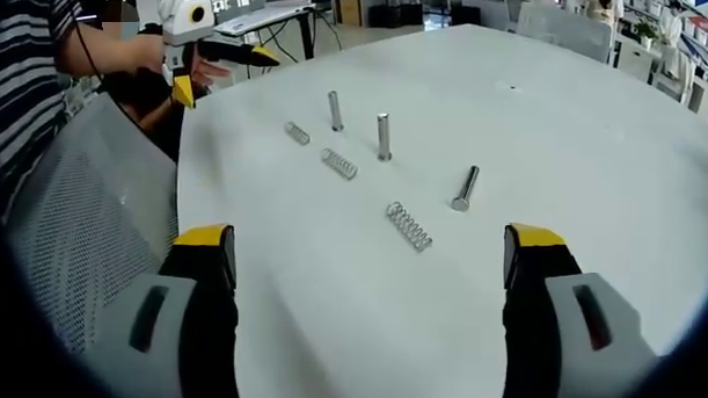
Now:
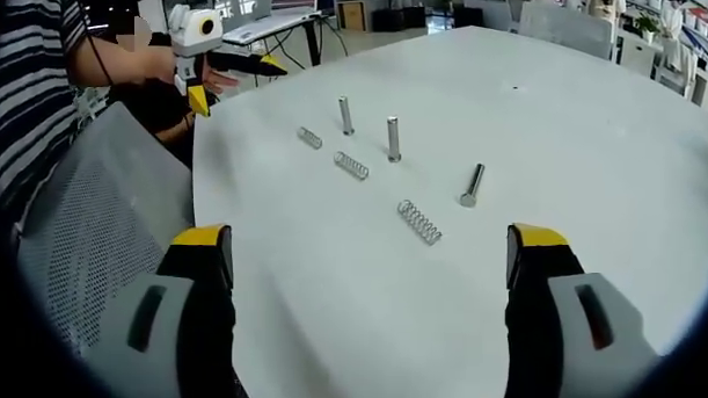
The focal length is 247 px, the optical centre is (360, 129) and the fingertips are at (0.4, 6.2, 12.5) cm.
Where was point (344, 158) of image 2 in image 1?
[332, 155]
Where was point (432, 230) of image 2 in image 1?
[422, 236]
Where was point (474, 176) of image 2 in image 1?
[467, 179]
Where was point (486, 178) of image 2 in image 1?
[479, 180]
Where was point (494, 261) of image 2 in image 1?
[489, 265]
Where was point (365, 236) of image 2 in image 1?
[351, 239]
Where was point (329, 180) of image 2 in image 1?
[317, 178]
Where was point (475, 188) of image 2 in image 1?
[468, 191]
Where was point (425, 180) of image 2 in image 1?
[416, 180]
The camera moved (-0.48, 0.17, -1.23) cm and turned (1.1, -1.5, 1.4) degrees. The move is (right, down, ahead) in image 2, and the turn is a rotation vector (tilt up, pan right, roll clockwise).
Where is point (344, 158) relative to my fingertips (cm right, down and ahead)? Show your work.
Match in image 1: (332, 155)
Lens distortion: small
Corrected for the turn = (332, 155) rotated by (-1.1, 1.5, -1.4) degrees = (339, 160)
Shift in x = 339 - 344 = -5 px, too small to triangulate
Depth ~ 33.7 cm
Right of the camera = (x - centre x) * depth / focal length = (344 - 360) * 33.7 / 247 = -2.2 cm
Down from the camera = (y - centre y) * depth / focal length = (158 - 129) * 33.7 / 247 = 4.0 cm
From the fingertips = (right, down, depth) - fingertips = (-2.2, 4.0, 33.7) - (0.4, 6.2, 12.5) = (-2.6, -2.2, 21.2) cm
Would the fingertips close on that exact spot? no
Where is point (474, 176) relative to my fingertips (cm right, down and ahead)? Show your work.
Match in image 1: (467, 179)
Lens distortion: small
Corrected for the turn = (467, 179) rotated by (-1.1, 1.5, -1.4) degrees = (476, 182)
Shift in y = 182 - 176 = 6 px, too small to triangulate
Depth ~ 26.6 cm
Right of the camera ~ 13.5 cm
Down from the camera ~ 5.6 cm
From the fingertips = (right, down, depth) - fingertips = (13.5, 5.6, 26.6) - (0.4, 6.2, 12.5) = (13.1, -0.6, 14.1) cm
Would the fingertips close on that exact spot? no
